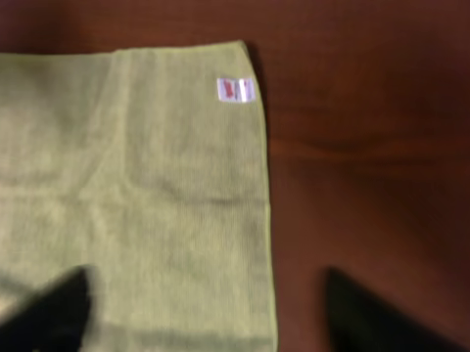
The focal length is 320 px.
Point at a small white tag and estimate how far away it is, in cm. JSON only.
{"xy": [236, 89], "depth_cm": 30.4}
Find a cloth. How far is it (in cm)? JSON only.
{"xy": [110, 175], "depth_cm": 29.8}
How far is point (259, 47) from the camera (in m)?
0.312
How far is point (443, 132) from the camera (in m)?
0.280
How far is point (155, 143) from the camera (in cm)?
30.0
